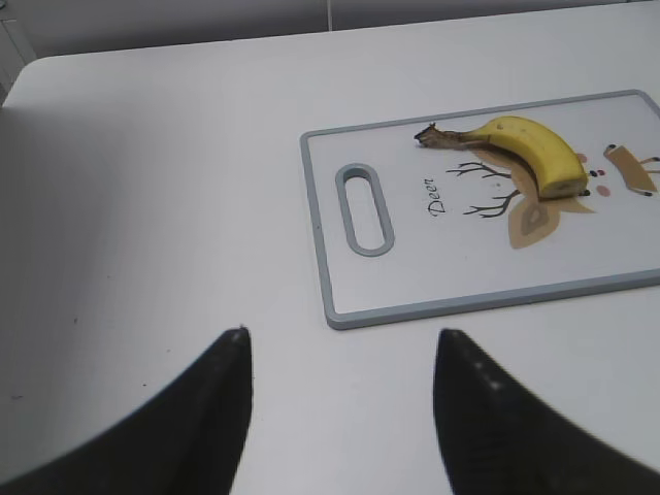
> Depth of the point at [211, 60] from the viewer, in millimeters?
About 623 mm from the camera.
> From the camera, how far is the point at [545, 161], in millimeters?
440 mm, roughly.
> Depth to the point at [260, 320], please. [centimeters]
It's roughly 38.7 cm from the lens.
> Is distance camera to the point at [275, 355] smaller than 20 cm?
no
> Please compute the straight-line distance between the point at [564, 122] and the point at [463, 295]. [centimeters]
About 23.9 cm.
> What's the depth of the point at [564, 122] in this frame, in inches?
The depth is 20.1 in.
